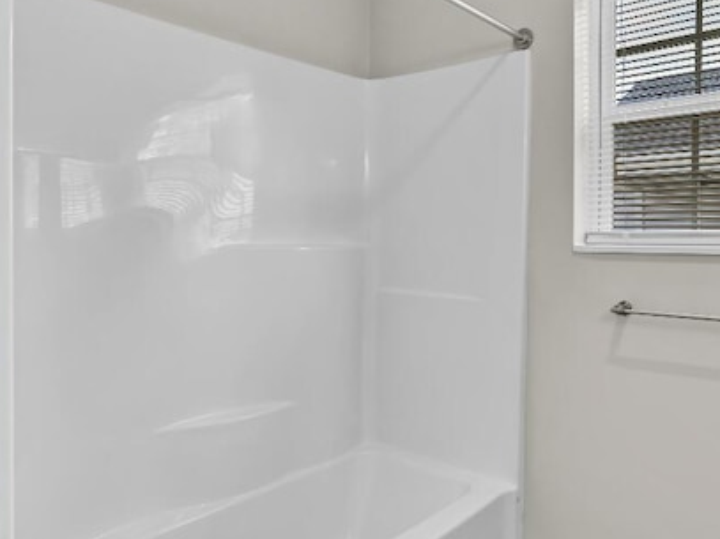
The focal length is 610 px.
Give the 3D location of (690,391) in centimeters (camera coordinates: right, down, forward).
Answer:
(99, 37, 176)

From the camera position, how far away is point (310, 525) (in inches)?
90.5

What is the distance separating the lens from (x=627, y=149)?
6.25 feet

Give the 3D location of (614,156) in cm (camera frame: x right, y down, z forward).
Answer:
(84, -37, 193)

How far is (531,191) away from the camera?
6.80ft

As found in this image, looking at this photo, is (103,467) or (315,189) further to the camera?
(315,189)

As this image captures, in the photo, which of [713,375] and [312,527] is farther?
[312,527]

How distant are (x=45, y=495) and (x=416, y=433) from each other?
4.14 feet

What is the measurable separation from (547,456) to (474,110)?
1264mm

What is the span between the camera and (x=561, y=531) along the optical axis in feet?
6.83

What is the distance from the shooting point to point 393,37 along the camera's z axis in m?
2.52

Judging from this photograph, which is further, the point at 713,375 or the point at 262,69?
the point at 262,69

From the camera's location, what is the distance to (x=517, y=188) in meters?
2.08

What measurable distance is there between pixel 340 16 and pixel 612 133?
1238mm

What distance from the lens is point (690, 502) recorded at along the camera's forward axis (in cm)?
178

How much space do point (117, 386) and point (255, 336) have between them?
0.48 m

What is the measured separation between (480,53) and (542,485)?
1578 mm

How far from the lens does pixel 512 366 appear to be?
2122 millimetres

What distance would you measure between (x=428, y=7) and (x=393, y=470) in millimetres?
1835

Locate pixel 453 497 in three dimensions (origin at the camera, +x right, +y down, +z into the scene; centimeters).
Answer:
(34, 81, 216)

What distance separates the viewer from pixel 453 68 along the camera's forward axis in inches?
88.3
